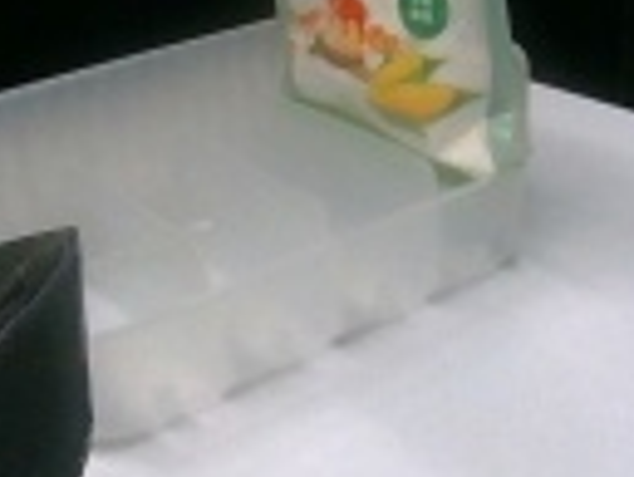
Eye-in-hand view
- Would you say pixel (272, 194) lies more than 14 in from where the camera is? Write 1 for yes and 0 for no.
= 1
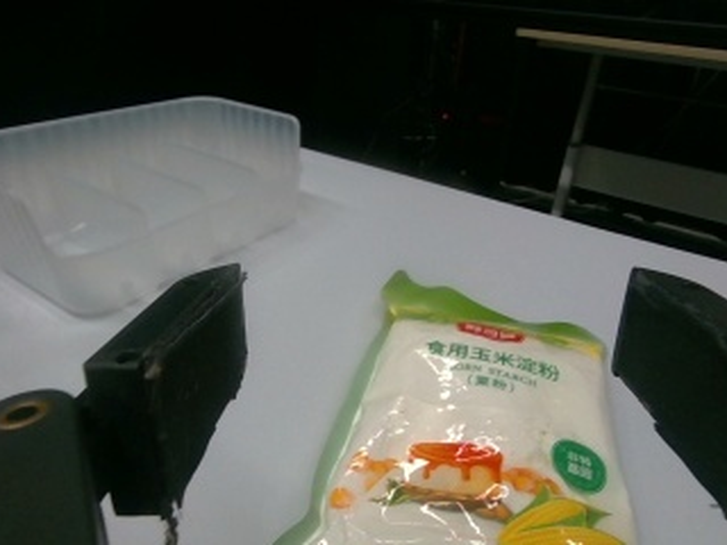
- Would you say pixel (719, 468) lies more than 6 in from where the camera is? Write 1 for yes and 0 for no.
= 0
